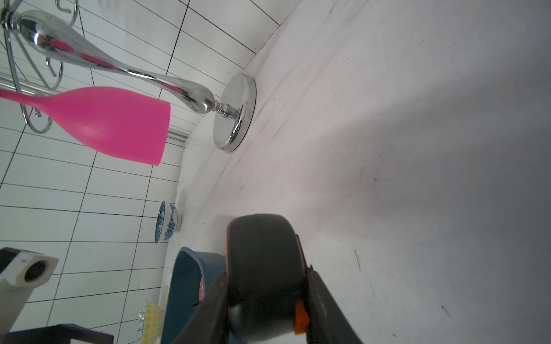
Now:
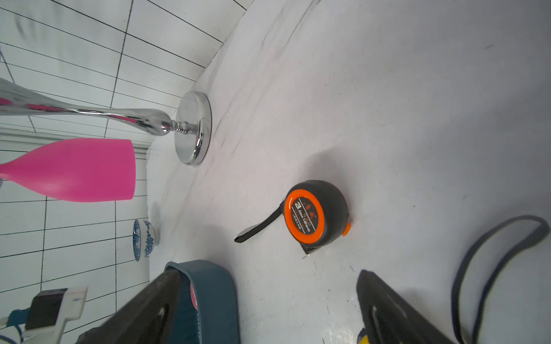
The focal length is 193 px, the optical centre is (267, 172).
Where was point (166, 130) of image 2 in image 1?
[207, 108]
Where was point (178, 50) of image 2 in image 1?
[233, 31]
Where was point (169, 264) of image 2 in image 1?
[183, 249]
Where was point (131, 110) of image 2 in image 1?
[178, 80]
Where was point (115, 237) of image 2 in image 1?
[142, 216]
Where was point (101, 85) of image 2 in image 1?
[157, 63]
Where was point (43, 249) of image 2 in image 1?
[79, 211]
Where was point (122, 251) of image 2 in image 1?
[145, 231]
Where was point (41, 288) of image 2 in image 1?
[69, 247]
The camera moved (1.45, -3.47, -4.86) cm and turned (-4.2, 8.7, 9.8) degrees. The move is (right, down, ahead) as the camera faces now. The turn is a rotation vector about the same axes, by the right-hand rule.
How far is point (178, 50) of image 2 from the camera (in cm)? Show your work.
Same point in image 1: (233, 31)
Lens distortion: small, but non-square pixels can throw off triangulation
Depth ≈ 38.6 cm
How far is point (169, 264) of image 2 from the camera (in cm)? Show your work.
Same point in image 1: (183, 249)
Lens distortion: small, but non-square pixels can throw off triangulation
Depth ≈ 33.9 cm
